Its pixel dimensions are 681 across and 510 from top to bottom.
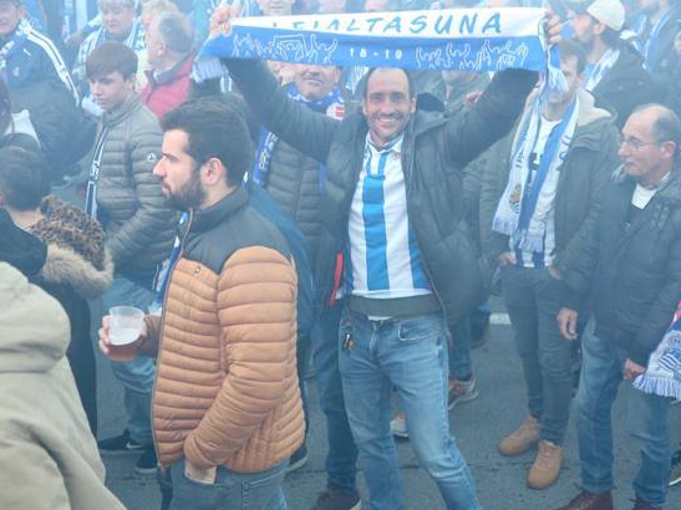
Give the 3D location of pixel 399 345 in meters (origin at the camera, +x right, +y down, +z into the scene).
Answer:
(0.24, 0.36, 4.16)

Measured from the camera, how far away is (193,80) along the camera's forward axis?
4313 mm

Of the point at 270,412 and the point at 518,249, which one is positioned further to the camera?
the point at 518,249

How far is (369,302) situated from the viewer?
13.7 feet

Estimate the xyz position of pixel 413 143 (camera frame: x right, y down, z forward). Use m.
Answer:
(0.30, -0.45, 4.08)

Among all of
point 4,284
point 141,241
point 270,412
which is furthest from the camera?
point 141,241

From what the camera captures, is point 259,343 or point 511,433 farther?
point 511,433

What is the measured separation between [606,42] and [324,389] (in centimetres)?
339

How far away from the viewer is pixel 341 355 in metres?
4.35

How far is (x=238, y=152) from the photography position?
3381 millimetres

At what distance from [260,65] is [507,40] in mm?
1123

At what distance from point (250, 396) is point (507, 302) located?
2.46 metres

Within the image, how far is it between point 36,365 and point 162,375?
0.78 meters

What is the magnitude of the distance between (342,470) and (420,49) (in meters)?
2.11

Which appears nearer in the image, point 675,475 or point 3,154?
point 3,154

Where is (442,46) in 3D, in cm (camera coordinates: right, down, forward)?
(38, -78, 374)

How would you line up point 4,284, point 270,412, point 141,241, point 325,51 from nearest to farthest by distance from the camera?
point 4,284 < point 270,412 < point 325,51 < point 141,241

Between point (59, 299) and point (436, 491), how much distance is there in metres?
2.20

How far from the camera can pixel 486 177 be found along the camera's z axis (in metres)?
5.52

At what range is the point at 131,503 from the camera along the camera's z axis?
504cm

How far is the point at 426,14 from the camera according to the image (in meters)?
3.79

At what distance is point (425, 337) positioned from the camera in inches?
163

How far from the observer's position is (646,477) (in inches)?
181
